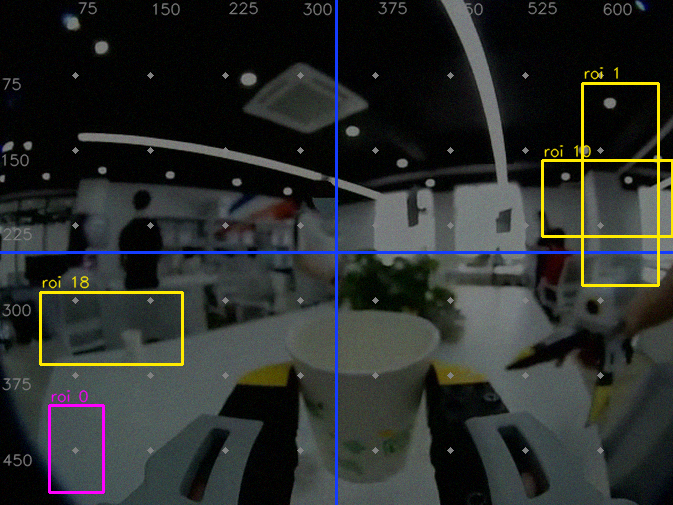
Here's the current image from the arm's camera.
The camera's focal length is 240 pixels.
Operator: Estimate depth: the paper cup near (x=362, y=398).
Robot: around 0.07 m
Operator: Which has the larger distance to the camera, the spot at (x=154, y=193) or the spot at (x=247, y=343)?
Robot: the spot at (x=154, y=193)
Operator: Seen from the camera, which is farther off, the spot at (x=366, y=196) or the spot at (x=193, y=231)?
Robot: the spot at (x=366, y=196)
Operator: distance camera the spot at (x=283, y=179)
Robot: around 5.89 m
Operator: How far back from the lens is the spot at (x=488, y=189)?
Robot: around 4.62 m
